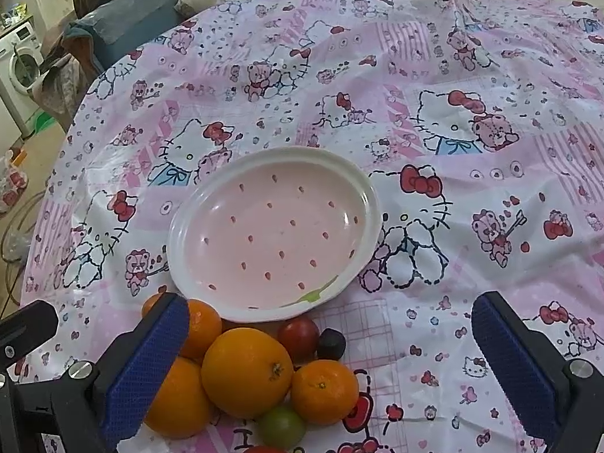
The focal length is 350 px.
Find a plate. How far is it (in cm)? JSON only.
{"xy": [273, 240], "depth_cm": 32.6}
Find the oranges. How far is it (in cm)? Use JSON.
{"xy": [247, 372], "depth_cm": 19.3}
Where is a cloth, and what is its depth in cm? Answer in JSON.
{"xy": [516, 171], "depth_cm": 32.2}
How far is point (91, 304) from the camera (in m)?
0.26
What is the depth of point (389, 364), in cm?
22.3
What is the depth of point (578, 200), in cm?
27.2
